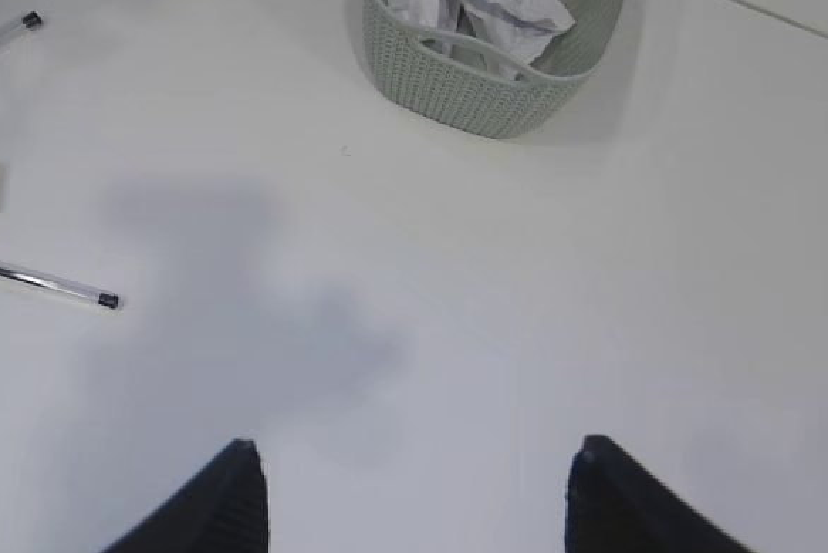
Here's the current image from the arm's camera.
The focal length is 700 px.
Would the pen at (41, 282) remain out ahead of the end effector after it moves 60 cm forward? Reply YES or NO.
NO.
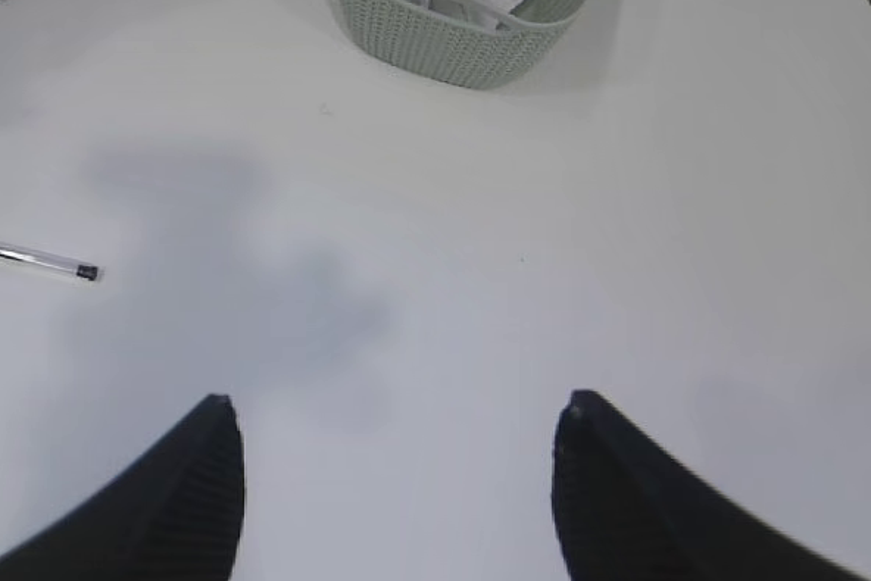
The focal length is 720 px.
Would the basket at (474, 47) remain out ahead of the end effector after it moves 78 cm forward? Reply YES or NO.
NO.
